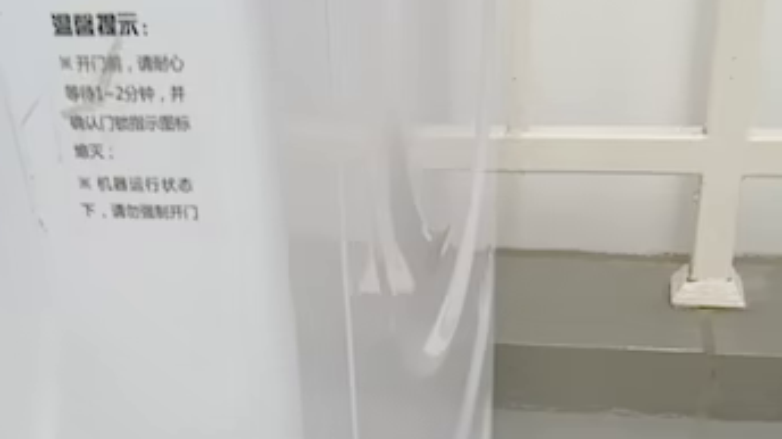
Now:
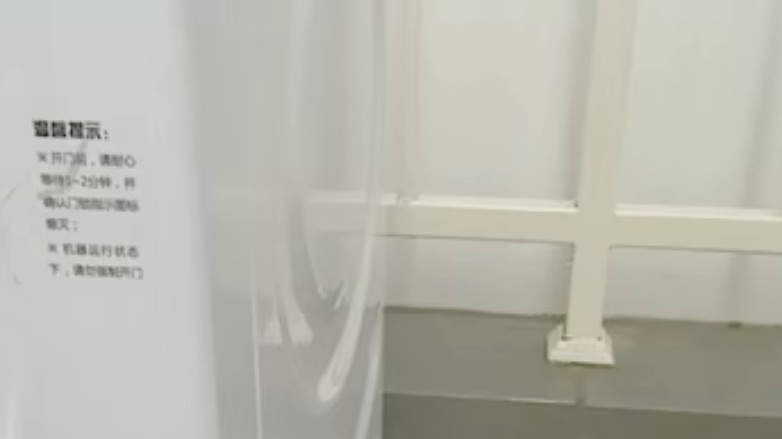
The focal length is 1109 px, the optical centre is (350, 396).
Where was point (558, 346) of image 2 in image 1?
[683, 289]
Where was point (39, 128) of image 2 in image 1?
[59, 24]
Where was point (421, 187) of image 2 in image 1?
[528, 120]
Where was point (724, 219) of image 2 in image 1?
out of view
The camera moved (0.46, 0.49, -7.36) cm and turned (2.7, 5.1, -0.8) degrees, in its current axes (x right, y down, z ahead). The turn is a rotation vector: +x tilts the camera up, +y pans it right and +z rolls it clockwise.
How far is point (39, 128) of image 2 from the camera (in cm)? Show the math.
Same point in image 1: (59, 24)
Lens distortion: small
With the camera's turn undone = (59, 24) rotated by (-2.7, -5.1, 0.8) degrees = (-39, 67)
Shift in x = -39 - 39 = -78 px
Pixels from centre = -39 - 350 = -389 px
Depth = (focal length * move right - pixels from centre * move ahead) / shift = (1109 * 0.46 - (-389) * (-7.36)) / (-78) = (510.14 - 2863.04) / (-78) = -2352.9 / (-78) = 30.2 cm
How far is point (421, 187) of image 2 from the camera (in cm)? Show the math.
Same point in image 1: (528, 120)
Lens distortion: small
With the camera's turn undone = (528, 120) rotated by (-2.7, -5.1, 0.8) degrees = (430, 179)
Shift in x = 430 - 421 = 9 px, too small to triangulate
Depth by eye ≈ 115.6 cm
